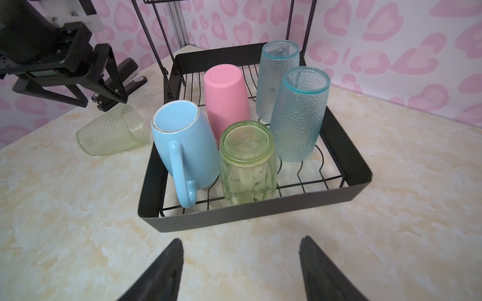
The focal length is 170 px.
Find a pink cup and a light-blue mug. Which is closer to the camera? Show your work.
Pink cup: at (225, 86), depth ≈ 23.7 cm
Light-blue mug: at (184, 140), depth ≈ 19.3 cm
Depths: 19.3 < 23.7
Answer: light-blue mug
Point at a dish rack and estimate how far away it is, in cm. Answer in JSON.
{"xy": [327, 180], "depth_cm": 25.7}
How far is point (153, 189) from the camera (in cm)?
23.2
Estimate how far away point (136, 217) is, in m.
0.265
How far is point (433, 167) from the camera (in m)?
0.282
